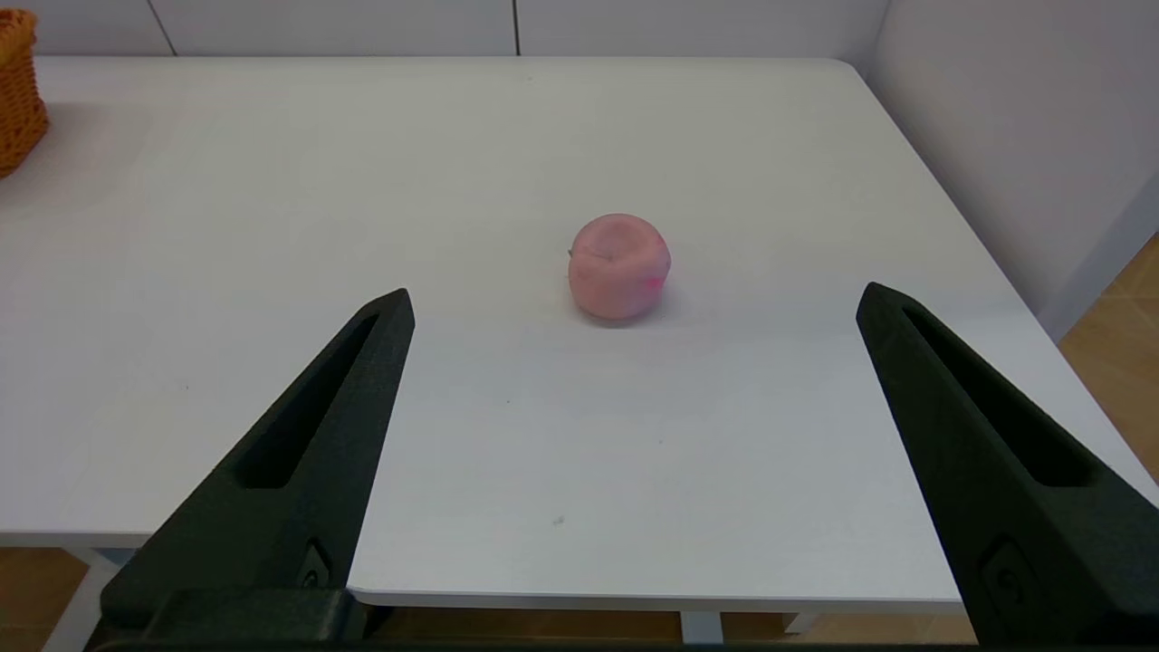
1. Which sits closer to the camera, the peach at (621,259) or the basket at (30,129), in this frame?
peach
